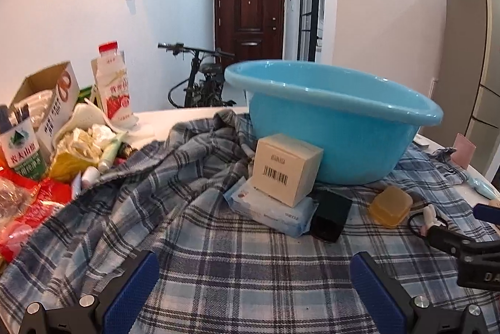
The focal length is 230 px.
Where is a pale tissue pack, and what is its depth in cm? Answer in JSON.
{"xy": [246, 201], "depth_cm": 21.4}
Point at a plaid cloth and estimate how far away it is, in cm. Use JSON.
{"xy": [254, 319], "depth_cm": 14.5}
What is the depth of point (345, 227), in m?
0.216
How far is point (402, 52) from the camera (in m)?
1.145
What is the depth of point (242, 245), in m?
0.199
